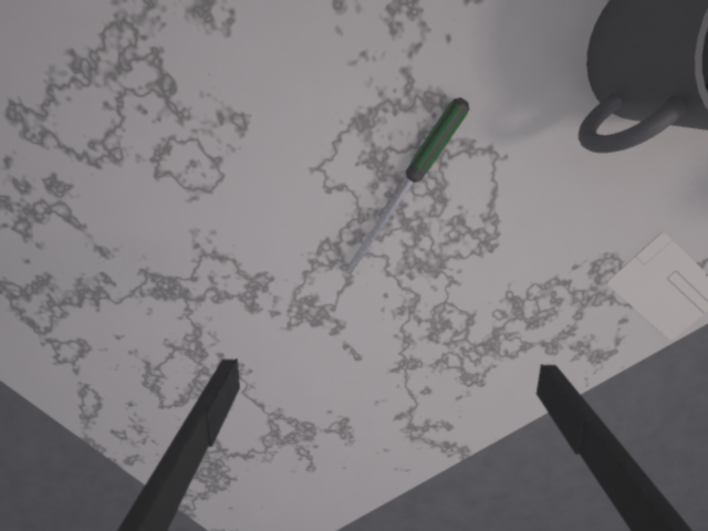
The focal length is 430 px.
closest to lens, the screwdriver located at [419, 166] or the mug located at [647, 70] ... mug
depth of the surface at [0, 230] (cm) ... 30.8
the surface at [110, 193] depth from viewpoint (cm) ... 29.9
